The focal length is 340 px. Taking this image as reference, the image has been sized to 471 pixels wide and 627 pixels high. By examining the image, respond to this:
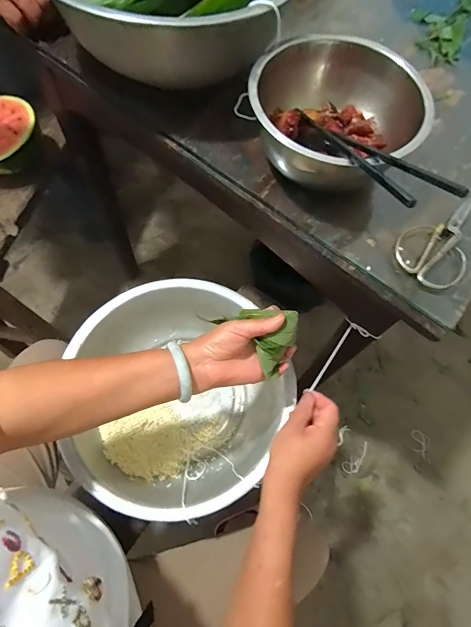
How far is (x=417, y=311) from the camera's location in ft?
1.204

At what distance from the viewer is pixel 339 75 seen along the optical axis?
1.285 ft

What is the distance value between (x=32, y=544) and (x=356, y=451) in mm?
976

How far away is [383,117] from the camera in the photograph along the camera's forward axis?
0.409m

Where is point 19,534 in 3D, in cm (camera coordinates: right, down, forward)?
(-16.5, 17.0, 26.1)

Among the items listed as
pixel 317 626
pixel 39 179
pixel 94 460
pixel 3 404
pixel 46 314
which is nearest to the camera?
pixel 3 404

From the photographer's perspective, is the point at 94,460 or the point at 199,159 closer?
the point at 199,159

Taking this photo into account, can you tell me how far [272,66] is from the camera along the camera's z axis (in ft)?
1.321

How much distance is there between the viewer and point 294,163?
0.407m

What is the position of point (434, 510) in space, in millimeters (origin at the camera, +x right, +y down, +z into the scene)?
(591, 587, 997)

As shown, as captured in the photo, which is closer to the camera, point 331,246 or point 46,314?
point 331,246

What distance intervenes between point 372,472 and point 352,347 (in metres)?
0.651

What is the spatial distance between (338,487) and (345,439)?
138 millimetres

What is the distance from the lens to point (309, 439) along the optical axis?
41.0 centimetres

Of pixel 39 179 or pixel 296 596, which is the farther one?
pixel 39 179

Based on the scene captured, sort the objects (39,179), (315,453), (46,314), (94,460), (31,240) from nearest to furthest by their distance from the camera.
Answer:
(315,453) → (94,460) → (39,179) → (46,314) → (31,240)

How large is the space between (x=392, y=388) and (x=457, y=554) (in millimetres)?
509

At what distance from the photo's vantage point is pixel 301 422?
0.423 meters

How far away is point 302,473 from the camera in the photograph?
0.395m

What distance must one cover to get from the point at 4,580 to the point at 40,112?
94.3 centimetres

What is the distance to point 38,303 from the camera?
3.834 feet

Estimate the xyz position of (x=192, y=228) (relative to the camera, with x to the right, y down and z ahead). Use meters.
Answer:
(-0.160, -0.320, 1.296)

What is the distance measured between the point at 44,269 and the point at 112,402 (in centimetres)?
106.5
